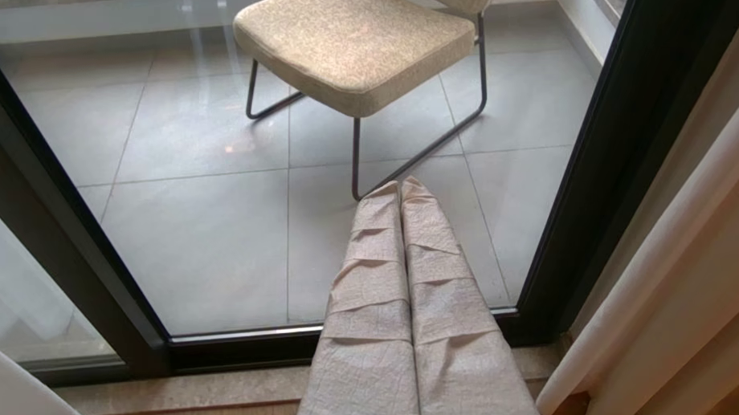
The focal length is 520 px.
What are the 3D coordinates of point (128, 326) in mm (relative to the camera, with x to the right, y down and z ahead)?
(-452, 227, 966)

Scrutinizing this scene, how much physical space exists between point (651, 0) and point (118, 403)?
3.906 feet

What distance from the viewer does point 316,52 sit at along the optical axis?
127.1cm

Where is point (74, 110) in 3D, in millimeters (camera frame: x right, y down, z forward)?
(-964, -314, 1705)

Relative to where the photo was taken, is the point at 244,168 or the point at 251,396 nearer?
the point at 251,396

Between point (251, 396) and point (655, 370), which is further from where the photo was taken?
point (251, 396)

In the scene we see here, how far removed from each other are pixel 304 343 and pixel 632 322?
64.0 centimetres

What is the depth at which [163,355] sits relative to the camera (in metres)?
1.079

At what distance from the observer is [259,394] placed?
1.094 metres

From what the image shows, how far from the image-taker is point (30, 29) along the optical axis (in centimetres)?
172.6

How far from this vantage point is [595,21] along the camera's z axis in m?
1.543

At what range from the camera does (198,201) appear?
4.628 ft

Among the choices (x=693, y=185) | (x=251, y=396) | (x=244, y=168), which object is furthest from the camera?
(x=244, y=168)

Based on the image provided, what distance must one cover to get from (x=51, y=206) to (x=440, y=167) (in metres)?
0.966

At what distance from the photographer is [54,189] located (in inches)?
29.43

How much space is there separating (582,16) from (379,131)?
714mm

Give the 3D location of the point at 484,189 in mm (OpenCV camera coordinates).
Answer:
(303, -38, 1388)

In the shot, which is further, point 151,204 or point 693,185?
point 151,204

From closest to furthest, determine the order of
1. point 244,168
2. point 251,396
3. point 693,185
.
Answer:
point 693,185 < point 251,396 < point 244,168

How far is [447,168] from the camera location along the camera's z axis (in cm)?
144.4

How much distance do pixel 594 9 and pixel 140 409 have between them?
1583 mm

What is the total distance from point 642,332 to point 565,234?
0.196 meters

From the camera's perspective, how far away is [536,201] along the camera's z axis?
1.357m
